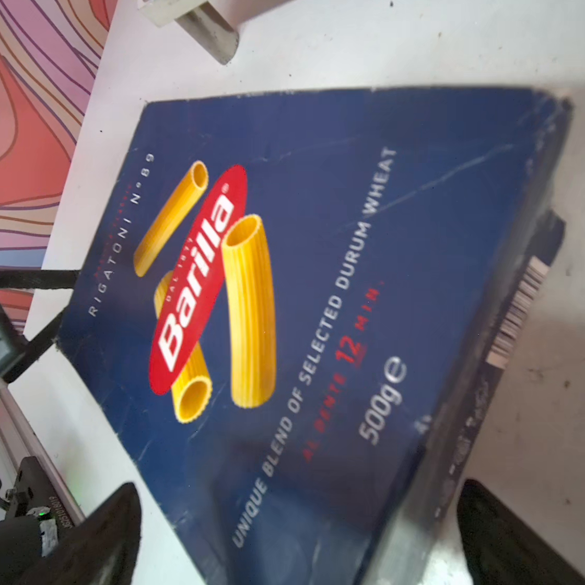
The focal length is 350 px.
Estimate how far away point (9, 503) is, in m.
0.34
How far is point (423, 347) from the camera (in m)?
0.08
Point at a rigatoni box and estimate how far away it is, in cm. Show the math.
Location: (329, 236)
Edges: (199, 572), (385, 90)
Apparent size = √((385 − 199)² + (572 − 90)²) = 517 px
Physical size ≈ 13.9 cm
Distance = focal length × physical size ÷ apparent size = 350 × 13.9 ÷ 517 = 9.4 cm
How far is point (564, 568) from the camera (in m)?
0.06
